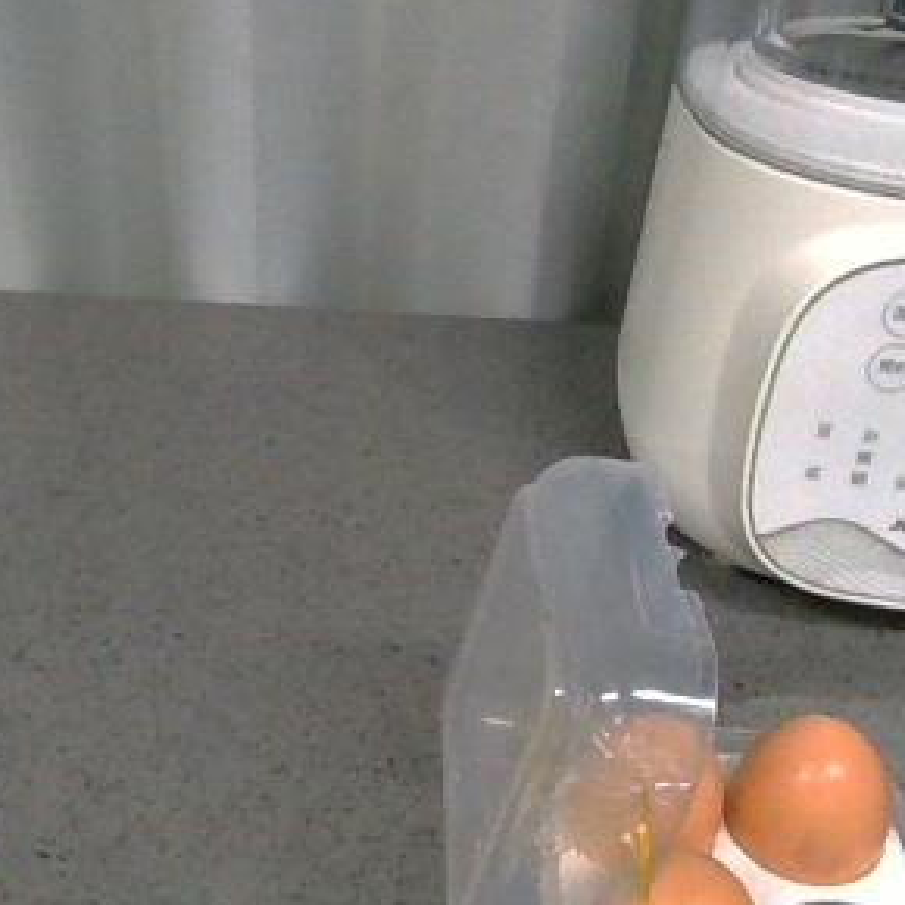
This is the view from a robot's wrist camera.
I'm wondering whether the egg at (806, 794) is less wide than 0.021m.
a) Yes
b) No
b)
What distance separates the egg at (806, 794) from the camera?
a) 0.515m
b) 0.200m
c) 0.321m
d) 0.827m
c)
